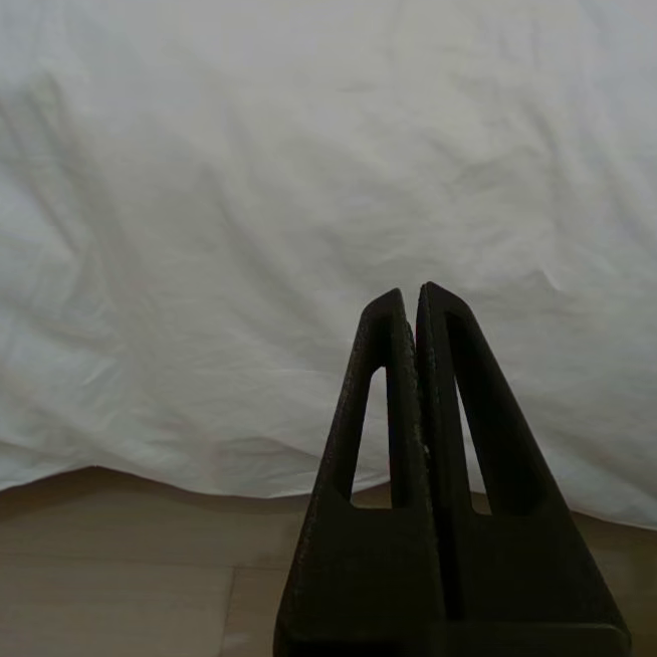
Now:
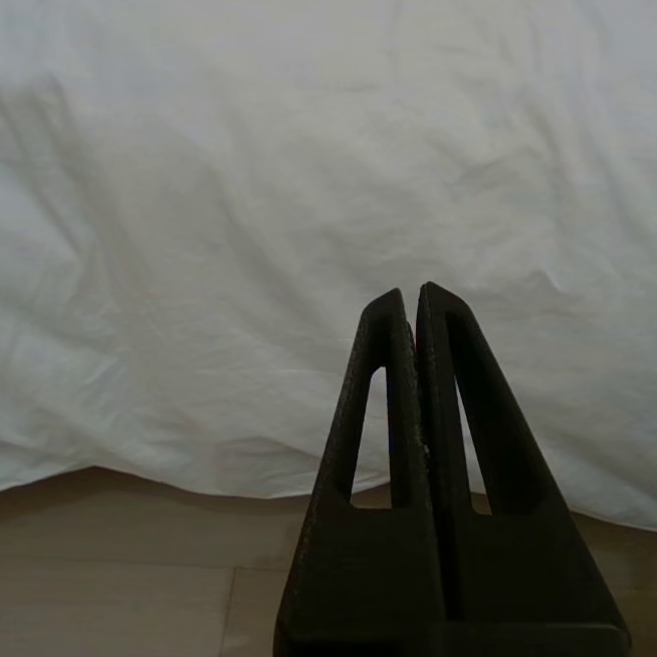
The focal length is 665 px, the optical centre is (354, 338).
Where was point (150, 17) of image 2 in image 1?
[147, 16]
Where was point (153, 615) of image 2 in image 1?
[152, 614]
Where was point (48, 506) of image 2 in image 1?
[47, 506]
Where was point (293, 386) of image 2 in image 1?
[291, 386]
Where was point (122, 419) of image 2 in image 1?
[120, 419]
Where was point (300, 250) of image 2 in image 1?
[298, 250]
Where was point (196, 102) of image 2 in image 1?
[193, 102]
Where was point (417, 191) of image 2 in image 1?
[415, 190]
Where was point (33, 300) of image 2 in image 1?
[31, 300]
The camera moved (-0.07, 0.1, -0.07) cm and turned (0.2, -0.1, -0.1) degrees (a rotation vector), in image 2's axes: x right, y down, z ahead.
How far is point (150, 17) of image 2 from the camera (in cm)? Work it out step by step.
In image 1: (147, 16)
Lens distortion: small
With the camera's turn undone = (147, 16) rotated by (-0.2, 0.1, 0.1) degrees = (149, 19)
Parallax in y = 19 - 17 = 2 px, too small to triangulate
Depth by eye ~ 39.4 cm
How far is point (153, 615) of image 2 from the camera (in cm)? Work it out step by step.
In image 1: (152, 614)
Lens distortion: small
With the camera's turn undone = (152, 614) rotated by (-0.2, 0.1, 0.1) degrees = (152, 616)
Parallax in x = 152 - 153 = -1 px, too small to triangulate
Depth by eye ~ 74.0 cm
